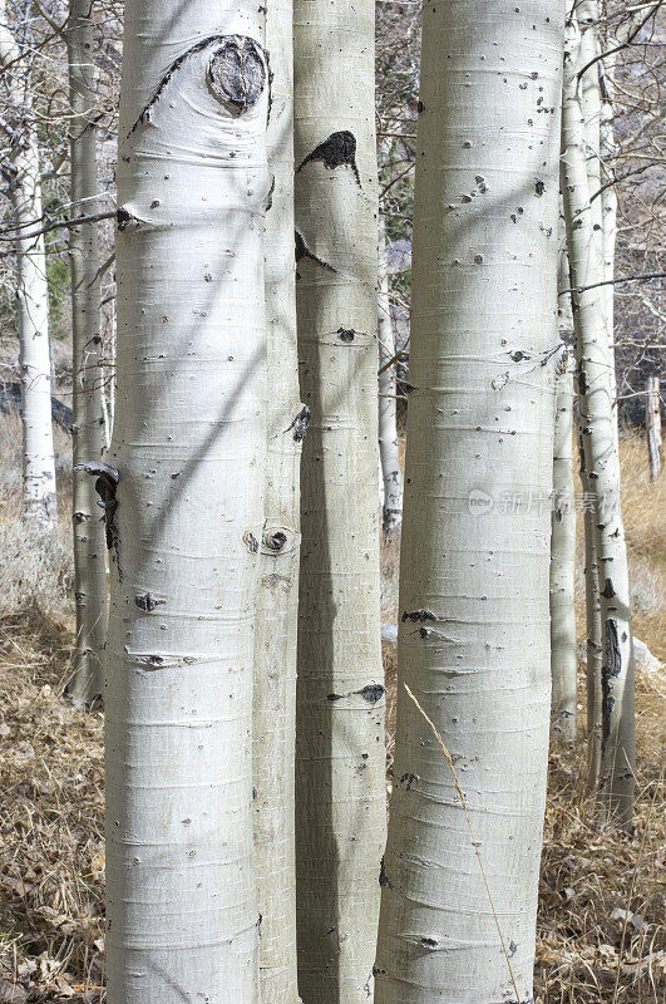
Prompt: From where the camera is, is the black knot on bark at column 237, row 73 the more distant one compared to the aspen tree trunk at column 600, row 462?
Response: no

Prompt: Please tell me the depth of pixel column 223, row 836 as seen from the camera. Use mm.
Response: It's roughly 2204mm from the lens.

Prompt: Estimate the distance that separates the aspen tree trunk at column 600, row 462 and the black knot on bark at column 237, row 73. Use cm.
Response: Just about 226cm.

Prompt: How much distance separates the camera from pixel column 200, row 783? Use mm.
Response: I'd say 2194mm.

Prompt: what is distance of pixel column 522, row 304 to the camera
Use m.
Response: Close to 2.30m.

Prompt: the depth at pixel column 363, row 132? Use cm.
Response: I'd say 260cm.

